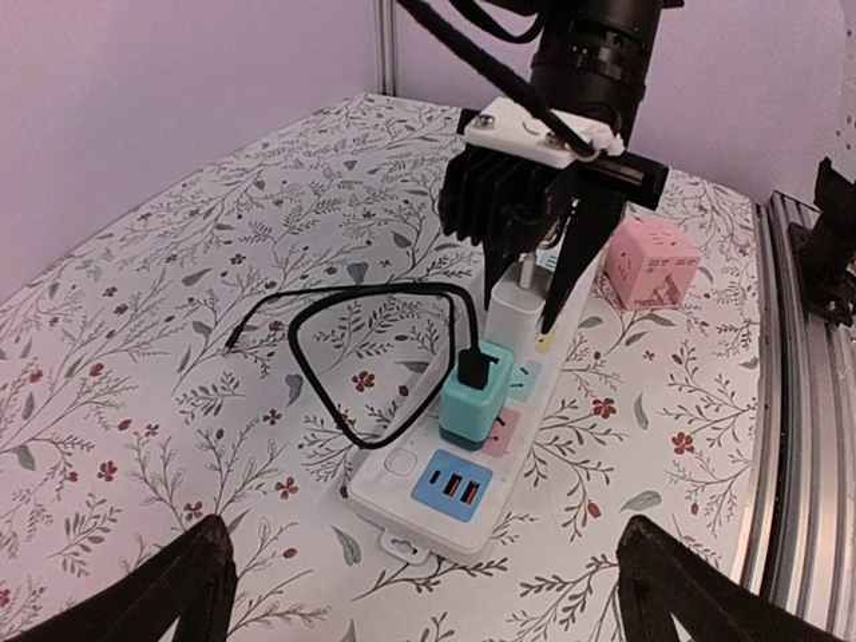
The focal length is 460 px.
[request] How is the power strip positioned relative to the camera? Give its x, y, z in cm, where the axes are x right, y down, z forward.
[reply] 0.6, 9.4, 22.3
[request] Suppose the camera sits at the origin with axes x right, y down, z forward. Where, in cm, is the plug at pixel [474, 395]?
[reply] 2.4, 3.9, 21.4
